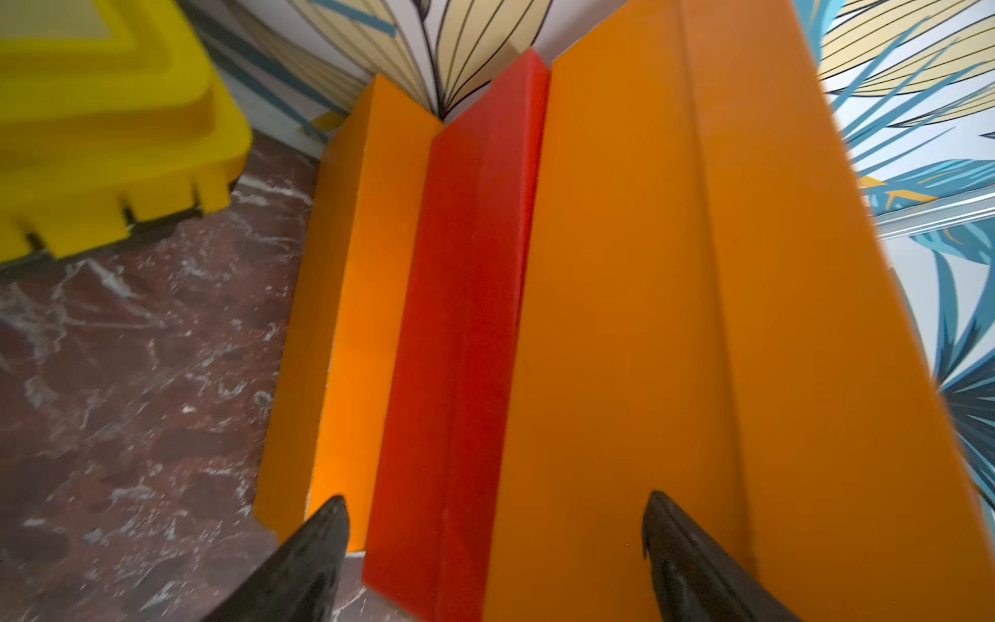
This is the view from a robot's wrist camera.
With 8in more along my pointing direction, would I still be short of the yellow toolbox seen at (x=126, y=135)? (yes/no)
Answer: no
lateral offset of the yellow toolbox from the gripper fingers (inches)?
Answer: Approximately 5.6in to the left.
vertical offset, wrist-cam image, gripper line to the yellow toolbox
Answer in inches.
Answer: Estimate: 3.3in up.
